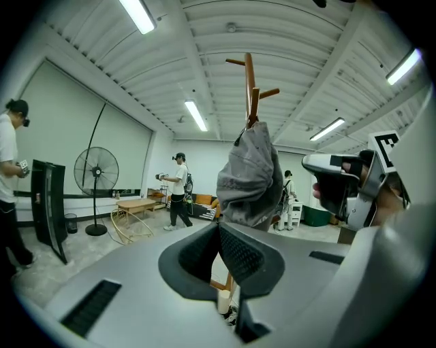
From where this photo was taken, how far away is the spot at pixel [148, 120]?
approximately 3.07 m
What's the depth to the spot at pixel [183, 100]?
approximately 2.50 m
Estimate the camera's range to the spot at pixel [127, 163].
approximately 2.83 m
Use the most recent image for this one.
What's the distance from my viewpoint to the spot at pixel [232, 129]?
approximately 3.93 m
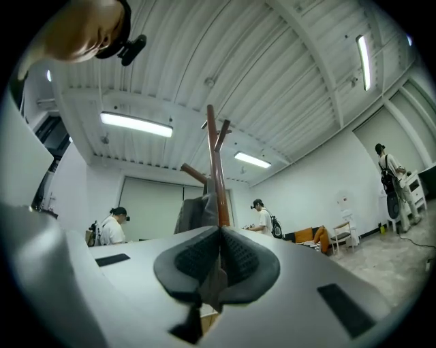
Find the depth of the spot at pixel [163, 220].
approximately 2.98 m
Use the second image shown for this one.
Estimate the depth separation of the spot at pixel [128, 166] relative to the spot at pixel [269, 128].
approximately 0.37 m
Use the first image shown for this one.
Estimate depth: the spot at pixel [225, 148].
approximately 4.46 m
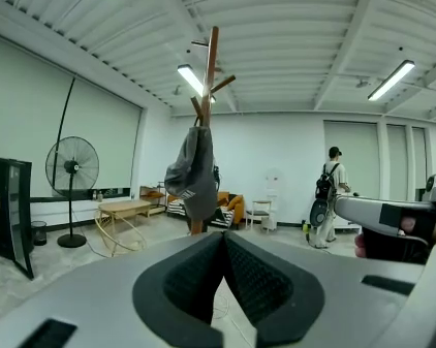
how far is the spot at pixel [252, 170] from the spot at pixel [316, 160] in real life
approximately 1.83 m
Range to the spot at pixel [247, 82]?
approximately 3.31 m
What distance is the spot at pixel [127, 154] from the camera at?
approximately 4.15 m
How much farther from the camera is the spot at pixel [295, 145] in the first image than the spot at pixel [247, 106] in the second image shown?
2.05 m
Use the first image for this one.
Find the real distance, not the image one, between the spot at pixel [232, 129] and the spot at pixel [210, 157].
approximately 1.53 m
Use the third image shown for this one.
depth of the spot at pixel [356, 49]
approximately 1.57 m
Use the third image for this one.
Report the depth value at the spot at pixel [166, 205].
approximately 4.92 m
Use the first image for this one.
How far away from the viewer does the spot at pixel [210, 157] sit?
approximately 4.51 m
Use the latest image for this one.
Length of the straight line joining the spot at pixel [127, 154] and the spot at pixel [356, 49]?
approximately 5.80 m
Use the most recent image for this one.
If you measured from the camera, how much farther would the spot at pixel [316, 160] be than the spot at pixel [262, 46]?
approximately 1.77 m
